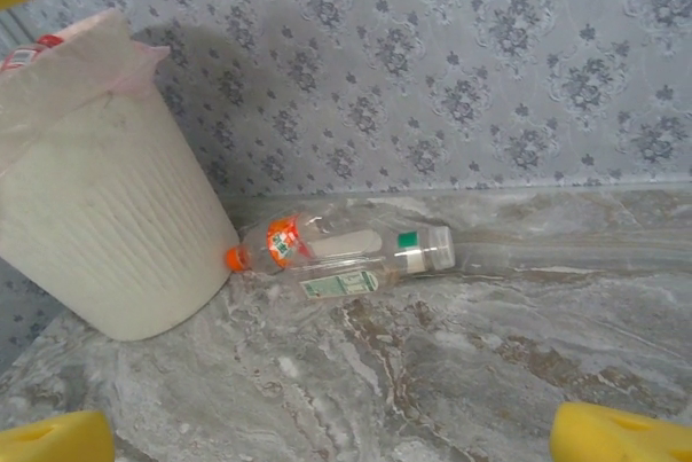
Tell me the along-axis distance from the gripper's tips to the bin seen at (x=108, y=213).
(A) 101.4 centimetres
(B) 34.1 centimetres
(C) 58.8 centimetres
B
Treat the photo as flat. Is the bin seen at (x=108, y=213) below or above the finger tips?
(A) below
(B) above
B
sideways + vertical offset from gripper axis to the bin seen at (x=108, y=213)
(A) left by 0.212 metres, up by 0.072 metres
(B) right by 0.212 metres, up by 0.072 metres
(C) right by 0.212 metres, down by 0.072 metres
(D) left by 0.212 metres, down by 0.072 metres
D
